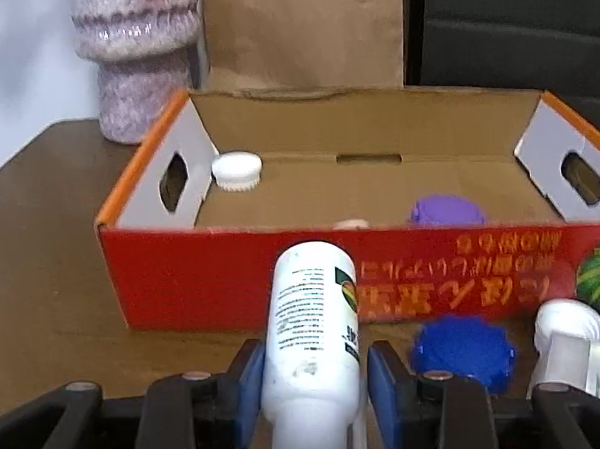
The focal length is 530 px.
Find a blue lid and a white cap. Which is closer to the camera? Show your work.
Blue lid: pixel (464, 352), depth ~ 25.6 cm
White cap: pixel (237, 173), depth ~ 43.4 cm
Compare the depths: 25.6 < 43.4
Answer: blue lid
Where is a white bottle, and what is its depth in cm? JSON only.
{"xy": [313, 317], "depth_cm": 15.1}
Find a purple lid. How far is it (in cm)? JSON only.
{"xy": [446, 211], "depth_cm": 36.8}
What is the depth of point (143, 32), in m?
0.463
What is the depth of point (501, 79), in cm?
47.5
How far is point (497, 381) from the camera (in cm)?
24.6
